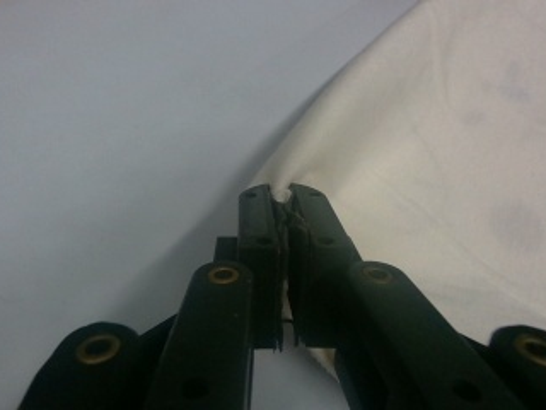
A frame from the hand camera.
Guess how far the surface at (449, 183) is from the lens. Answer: 15.1 cm
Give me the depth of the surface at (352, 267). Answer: 7.5 cm
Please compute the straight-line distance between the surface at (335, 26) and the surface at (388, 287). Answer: 16.5 cm
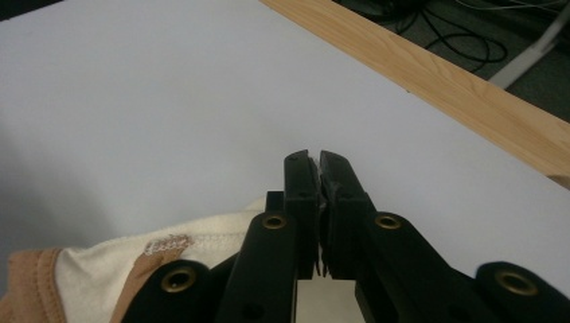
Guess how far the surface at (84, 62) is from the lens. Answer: 30.1 cm
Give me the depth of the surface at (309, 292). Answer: 17.4 cm
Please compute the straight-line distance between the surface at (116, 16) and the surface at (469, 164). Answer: 40.7 cm
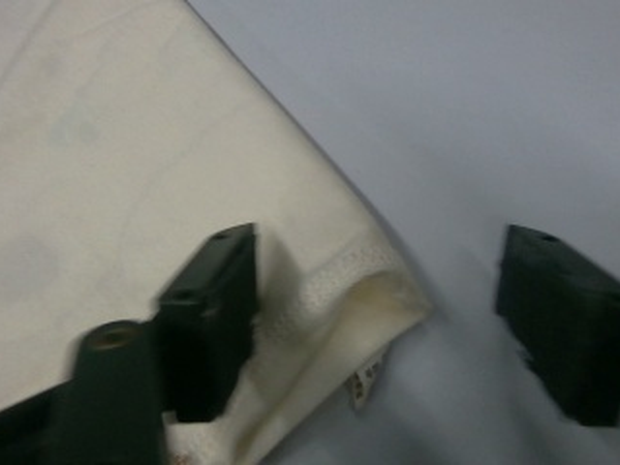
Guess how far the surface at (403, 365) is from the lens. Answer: 10.0 cm
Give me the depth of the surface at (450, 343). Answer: 10.0 cm
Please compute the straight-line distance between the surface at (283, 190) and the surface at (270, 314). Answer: 4.5 cm
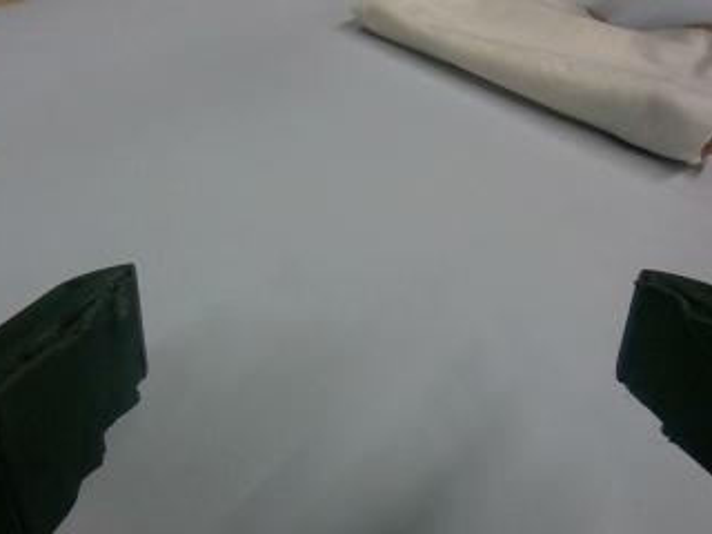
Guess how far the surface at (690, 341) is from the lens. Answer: 7.4 cm
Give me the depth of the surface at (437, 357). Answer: 15.9 cm
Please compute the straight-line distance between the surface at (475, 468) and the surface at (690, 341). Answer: 8.0 cm
